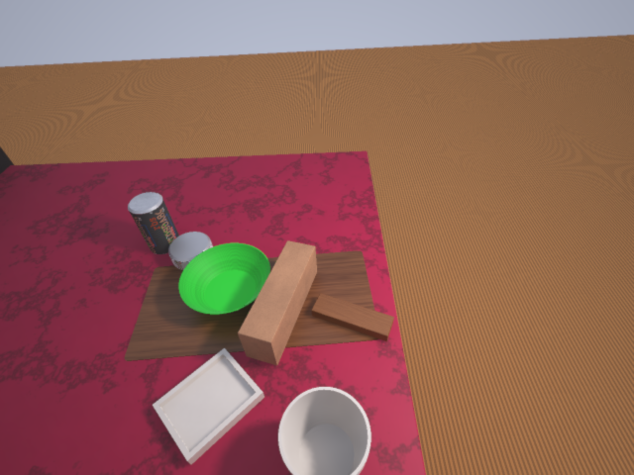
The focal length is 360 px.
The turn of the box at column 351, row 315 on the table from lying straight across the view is 23°.
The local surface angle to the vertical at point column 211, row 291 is 89°.
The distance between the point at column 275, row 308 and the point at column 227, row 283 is 17 centimeters.
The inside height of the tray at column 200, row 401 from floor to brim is 1 centimeter.
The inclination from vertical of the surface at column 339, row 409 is 10°.
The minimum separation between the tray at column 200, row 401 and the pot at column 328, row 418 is 7 centimeters.
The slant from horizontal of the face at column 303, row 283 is 89°.
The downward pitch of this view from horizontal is 44°.
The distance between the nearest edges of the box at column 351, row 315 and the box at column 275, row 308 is 2 centimeters.
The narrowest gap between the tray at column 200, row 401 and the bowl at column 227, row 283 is 6 centimeters.
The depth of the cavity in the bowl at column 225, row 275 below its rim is 4 centimeters.
